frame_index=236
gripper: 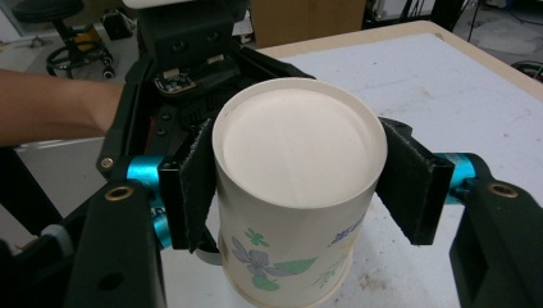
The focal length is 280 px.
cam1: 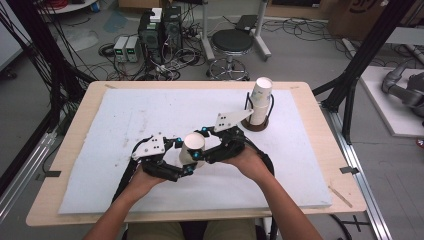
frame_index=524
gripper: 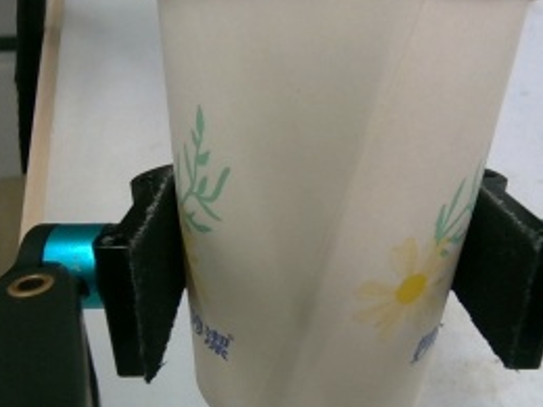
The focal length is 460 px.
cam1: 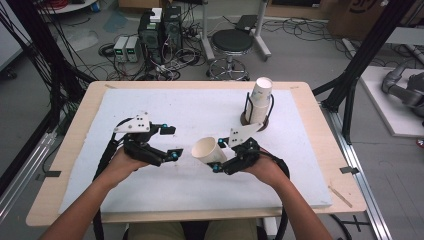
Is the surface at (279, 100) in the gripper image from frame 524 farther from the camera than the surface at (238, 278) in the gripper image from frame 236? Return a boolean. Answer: False
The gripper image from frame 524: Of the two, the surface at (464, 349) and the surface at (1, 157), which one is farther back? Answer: surface at (1, 157)
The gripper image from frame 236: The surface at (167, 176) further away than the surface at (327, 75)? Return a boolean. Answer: False
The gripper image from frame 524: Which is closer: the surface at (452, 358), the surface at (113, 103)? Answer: surface at (452, 358)
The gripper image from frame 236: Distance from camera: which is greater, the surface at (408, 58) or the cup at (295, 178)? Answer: surface at (408, 58)
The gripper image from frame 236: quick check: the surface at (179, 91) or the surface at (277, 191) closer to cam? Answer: surface at (277, 191)
